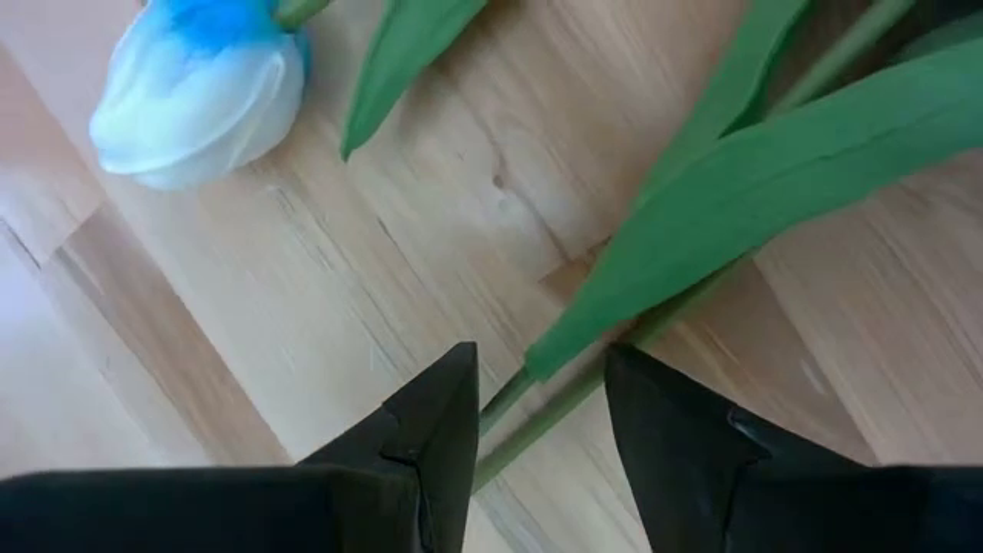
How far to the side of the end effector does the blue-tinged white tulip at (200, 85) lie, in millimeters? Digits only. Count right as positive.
-69
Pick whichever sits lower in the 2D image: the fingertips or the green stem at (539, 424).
The green stem at (539, 424)
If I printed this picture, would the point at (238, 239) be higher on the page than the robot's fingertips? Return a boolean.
True
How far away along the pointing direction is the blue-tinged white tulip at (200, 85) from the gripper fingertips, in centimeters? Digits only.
0.8
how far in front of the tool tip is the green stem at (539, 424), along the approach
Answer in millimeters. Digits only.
7
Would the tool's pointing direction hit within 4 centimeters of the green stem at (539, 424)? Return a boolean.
True
